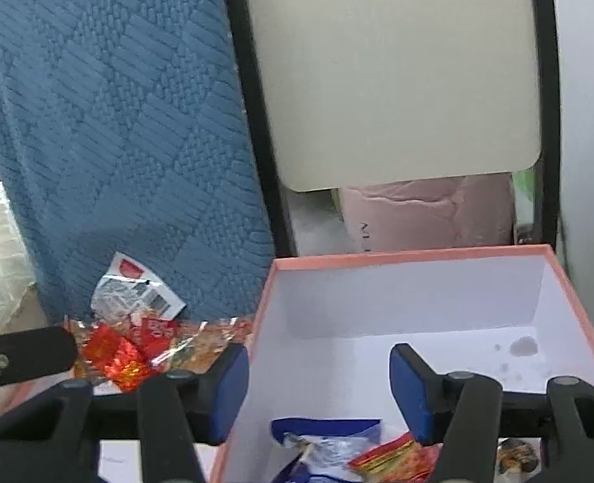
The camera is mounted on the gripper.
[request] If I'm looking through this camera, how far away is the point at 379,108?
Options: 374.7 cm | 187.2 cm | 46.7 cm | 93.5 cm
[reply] 46.7 cm
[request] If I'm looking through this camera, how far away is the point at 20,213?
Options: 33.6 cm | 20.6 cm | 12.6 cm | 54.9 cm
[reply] 54.9 cm
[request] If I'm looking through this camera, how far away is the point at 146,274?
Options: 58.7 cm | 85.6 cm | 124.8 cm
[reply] 58.7 cm
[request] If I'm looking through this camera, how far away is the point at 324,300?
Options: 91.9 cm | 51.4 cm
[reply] 51.4 cm
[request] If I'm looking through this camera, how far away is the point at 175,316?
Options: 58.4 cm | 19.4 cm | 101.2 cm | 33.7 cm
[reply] 58.4 cm
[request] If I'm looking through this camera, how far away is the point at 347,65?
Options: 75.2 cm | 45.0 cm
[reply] 45.0 cm
